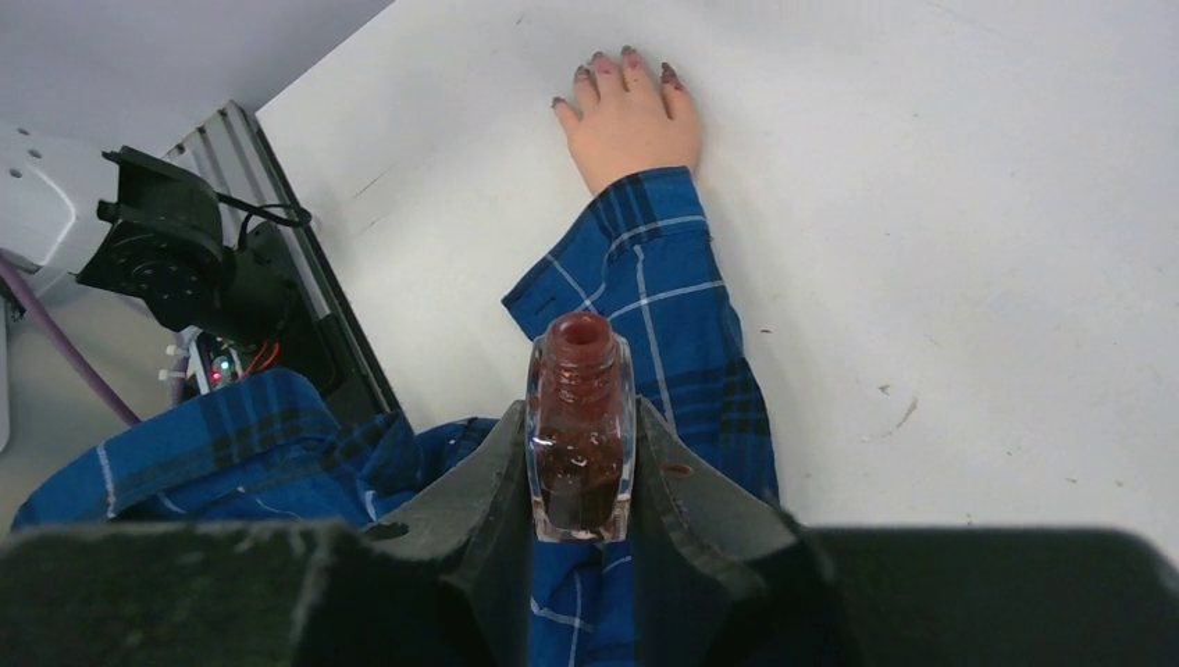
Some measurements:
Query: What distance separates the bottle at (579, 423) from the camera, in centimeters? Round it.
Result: It's roughly 11 cm from the lens.
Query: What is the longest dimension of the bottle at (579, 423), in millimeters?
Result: 46 mm.
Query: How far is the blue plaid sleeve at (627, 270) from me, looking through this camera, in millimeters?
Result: Its depth is about 330 mm.
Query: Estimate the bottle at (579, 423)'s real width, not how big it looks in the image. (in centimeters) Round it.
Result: Roughly 2 cm.
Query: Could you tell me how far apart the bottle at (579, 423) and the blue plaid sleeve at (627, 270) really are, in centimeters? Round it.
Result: Somewhere around 23 cm.
